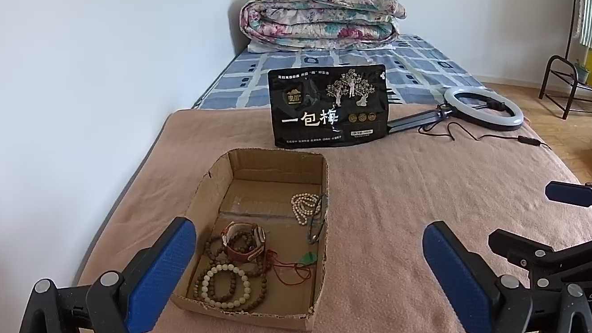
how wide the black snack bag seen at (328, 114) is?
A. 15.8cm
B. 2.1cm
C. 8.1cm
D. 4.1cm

A

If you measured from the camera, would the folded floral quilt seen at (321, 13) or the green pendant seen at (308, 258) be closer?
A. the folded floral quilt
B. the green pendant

B

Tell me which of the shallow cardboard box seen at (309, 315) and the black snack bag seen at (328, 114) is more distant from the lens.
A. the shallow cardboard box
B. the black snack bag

B

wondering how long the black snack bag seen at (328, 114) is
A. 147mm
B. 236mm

B

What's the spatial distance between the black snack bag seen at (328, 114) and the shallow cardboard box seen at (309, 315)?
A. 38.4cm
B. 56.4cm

A

